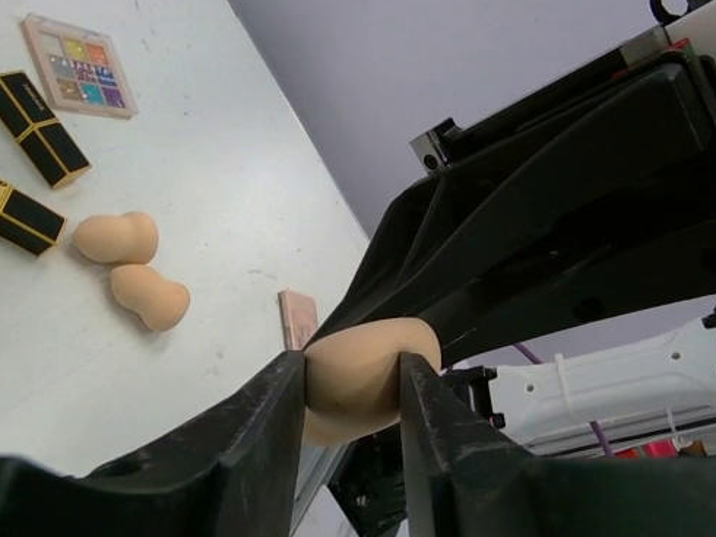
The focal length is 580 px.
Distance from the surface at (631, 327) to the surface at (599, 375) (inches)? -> 13.3 in
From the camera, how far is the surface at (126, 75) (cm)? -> 50.2 cm
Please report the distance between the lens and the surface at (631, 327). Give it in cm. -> 76.6 cm
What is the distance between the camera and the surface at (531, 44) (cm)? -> 67.2 cm
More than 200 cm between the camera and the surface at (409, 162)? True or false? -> False
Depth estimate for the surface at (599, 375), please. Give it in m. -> 0.474 m
